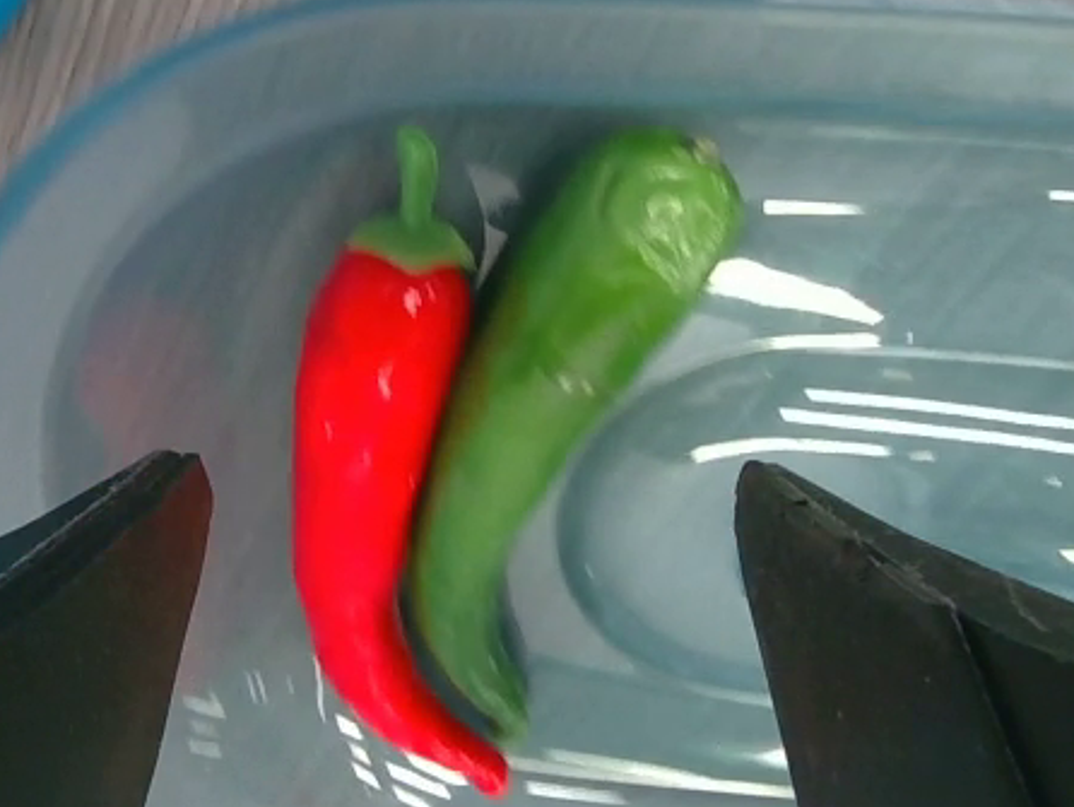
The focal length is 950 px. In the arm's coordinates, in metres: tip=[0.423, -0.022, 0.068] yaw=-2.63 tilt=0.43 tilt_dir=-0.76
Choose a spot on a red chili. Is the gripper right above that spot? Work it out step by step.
Red chili: at (388, 309)
Spot straight below the gripper: (488, 405)
Error right in the image ~ -0.017 m
Error up in the image ~ 0.020 m
Image right, in the arm's axes = (cos(yaw), sin(yaw)) = (cos(-2.63), sin(-2.63)) = (-0.872, -0.490)
Image up, in the arm's axes = (-sin(yaw), cos(yaw)) = (0.490, -0.872)
Move = error right * image right + error up * image up = -0.017 * (-0.872, -0.490) + 0.020 * (0.490, -0.872) = (0.025, -0.009) m
Target = tip + move = (0.423, -0.022) + (0.025, -0.009) = (0.448, -0.031) m
Length of the move = sqrt(0.025**2 + (-0.009)**2) = 0.027 m
Lined up (within 0.02 m)? 0.027 >= 0.02, so no
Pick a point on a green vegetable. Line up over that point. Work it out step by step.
Green vegetable: at (620, 258)
Spot straight below the gripper: (488, 405)
Error right in the image ~ 0.021 m
Error up in the image ~ 0.029 m
Image right, in the arm's axes = (cos(yaw), sin(yaw)) = (cos(-2.63), sin(-2.63)) = (-0.872, -0.490)
Image up, in the arm's axes = (-sin(yaw), cos(yaw)) = (0.490, -0.872)
Move = error right * image right + error up * image up = 0.021 * (-0.872, -0.490) + 0.029 * (0.490, -0.872) = (-0.004, -0.036) m
Target = tip + move = (0.423, -0.022) + (-0.004, -0.036) = (0.419, -0.058) m
Length of the move = sqrt((-0.004)**2 + (-0.036)**2) = 0.036 m
Lined up already (within 0.02 m)? 0.036 >= 0.02, so no
